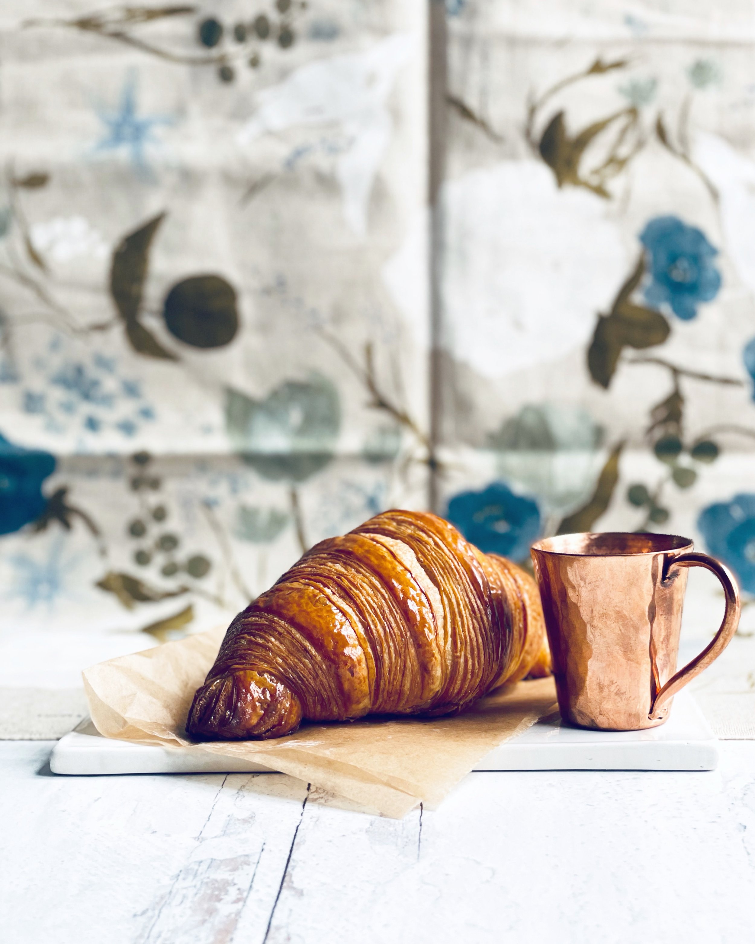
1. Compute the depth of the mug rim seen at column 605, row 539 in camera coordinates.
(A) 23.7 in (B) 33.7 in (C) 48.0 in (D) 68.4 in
A
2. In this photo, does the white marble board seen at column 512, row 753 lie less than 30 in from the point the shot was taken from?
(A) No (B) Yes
B
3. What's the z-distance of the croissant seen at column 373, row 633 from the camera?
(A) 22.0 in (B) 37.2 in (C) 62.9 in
A
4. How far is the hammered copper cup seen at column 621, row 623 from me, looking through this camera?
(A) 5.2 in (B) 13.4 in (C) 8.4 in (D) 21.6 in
D
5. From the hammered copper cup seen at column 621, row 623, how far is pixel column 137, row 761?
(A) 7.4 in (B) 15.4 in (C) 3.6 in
A
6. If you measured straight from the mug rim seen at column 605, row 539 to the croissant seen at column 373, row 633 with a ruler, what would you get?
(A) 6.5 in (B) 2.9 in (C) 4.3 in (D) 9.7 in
C
